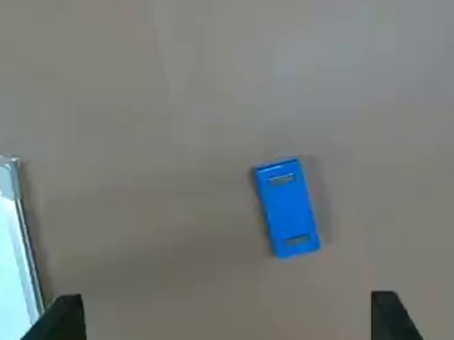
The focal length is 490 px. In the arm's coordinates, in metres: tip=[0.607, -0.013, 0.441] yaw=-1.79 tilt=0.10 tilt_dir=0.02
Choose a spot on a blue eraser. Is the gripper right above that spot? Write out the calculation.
Blue eraser: pixel (280, 180)
Going straight down, the gripper lands at: (261, 164)
Gap right in the picture: about 0.021 m
Gap up in the picture: about -0.016 m
Picture right, in the arm's axes = (cos(yaw), sin(yaw)) = (cos(-1.79), sin(-1.79)) = (-0.217, -0.976)
Picture up, in the arm's axes = (-sin(yaw), cos(yaw)) = (0.976, -0.217)
Move = gap right * picture right + gap up * picture up = 0.021 * (-0.217, -0.976) + (-0.016) * (0.976, -0.217) = (-0.020, -0.017) m
Target = tip + move = (0.607, -0.013) + (-0.020, -0.017) = (0.587, -0.030) m
Distance to move = sqrt((-0.020)^2 + (-0.017)^2) = 0.026 m
Lined up (within 0.02 m)? 0.026 >= 0.02, so no
